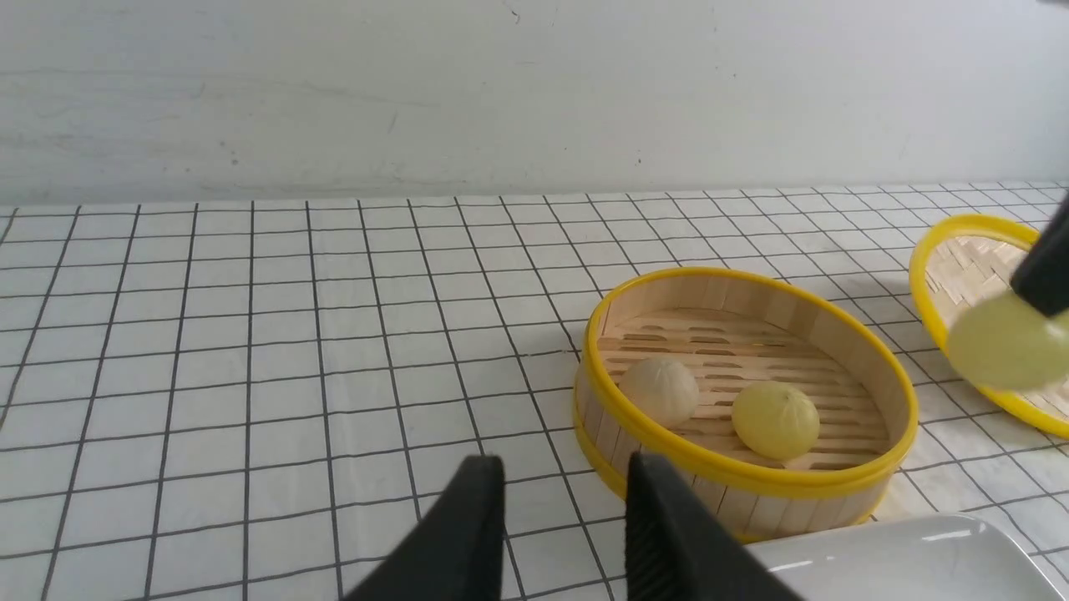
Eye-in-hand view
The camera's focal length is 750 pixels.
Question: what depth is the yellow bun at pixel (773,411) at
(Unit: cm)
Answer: 47.2 centimeters.

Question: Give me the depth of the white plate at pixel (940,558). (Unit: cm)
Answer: 45.7 centimeters.

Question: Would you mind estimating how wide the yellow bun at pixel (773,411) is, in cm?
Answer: 5.3 centimeters.

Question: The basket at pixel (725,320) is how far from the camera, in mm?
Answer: 598 millimeters.

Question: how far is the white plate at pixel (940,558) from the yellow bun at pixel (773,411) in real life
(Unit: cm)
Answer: 13.0 centimeters.

